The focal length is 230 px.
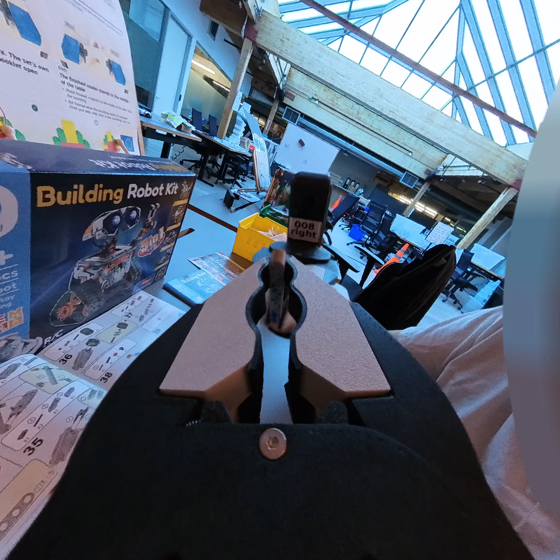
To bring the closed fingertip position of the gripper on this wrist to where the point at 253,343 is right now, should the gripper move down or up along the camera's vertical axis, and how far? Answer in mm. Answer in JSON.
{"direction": "down", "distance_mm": 36}

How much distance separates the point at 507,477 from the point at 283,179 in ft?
4.687

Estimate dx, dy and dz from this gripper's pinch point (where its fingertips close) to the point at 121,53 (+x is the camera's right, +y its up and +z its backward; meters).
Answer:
(-0.244, 0.336, -0.210)

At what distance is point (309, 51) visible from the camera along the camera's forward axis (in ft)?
16.358

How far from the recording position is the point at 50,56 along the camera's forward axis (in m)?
0.272

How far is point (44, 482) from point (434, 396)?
1.012 feet

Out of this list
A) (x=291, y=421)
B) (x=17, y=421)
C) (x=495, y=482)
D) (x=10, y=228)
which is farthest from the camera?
(x=291, y=421)

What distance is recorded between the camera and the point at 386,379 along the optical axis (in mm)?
67

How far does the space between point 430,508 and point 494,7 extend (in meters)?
7.480

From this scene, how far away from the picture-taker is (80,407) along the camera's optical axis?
0.786ft

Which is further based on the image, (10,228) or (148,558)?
(10,228)

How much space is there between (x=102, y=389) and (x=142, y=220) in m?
0.218

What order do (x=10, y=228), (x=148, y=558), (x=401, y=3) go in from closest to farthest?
(x=148, y=558), (x=10, y=228), (x=401, y=3)

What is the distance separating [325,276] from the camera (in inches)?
8.85

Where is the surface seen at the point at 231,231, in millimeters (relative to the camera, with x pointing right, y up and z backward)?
(-184, 186, -895)

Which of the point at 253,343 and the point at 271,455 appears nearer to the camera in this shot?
the point at 271,455

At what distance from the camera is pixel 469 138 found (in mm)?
4951

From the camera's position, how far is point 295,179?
25.1cm

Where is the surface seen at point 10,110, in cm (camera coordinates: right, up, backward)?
(-28.0, 17.7, -24.4)

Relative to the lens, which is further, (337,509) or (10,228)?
(10,228)

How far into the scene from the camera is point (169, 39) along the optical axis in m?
4.879

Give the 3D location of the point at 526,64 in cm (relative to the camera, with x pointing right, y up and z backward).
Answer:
(461.4, 405.0, -440.6)

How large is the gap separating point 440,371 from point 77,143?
0.640 metres

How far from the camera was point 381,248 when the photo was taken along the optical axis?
15.627ft

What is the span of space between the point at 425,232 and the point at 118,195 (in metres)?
4.716

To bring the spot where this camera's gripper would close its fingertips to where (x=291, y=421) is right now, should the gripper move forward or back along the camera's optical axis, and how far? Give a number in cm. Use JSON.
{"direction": "forward", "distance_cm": 20.1}

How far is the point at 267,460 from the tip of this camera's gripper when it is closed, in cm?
11.6
